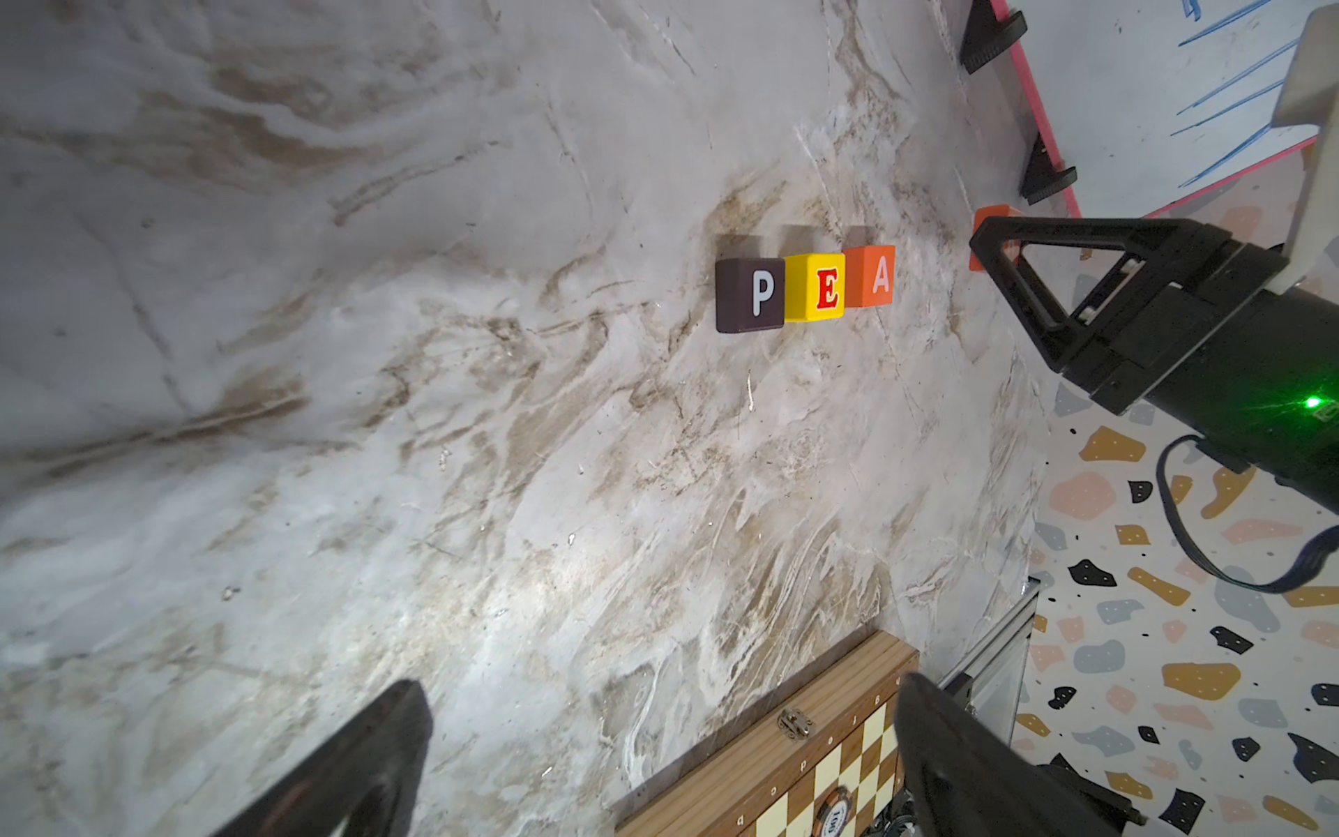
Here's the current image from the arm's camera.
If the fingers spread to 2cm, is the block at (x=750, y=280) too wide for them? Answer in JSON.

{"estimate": true}

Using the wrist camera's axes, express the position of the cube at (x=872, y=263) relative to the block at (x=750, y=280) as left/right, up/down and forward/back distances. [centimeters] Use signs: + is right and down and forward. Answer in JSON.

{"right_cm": 7, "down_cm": -2, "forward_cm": 5}

